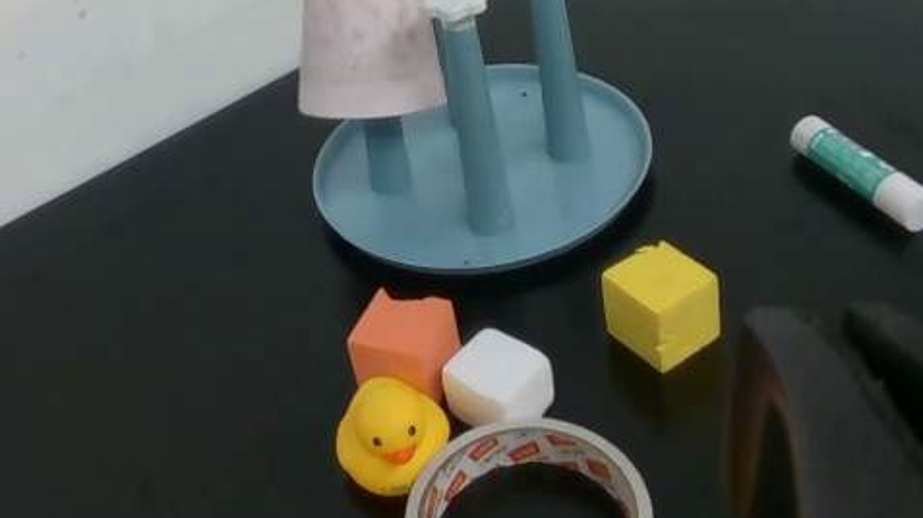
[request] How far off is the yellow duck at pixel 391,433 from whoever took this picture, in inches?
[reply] 18.7 in
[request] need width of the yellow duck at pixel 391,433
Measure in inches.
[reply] 1.5 in
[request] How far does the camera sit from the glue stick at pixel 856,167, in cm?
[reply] 59.0 cm
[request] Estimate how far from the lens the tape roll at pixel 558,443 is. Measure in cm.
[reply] 47.5 cm
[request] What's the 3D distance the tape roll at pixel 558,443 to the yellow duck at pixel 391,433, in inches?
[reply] 2.6 in
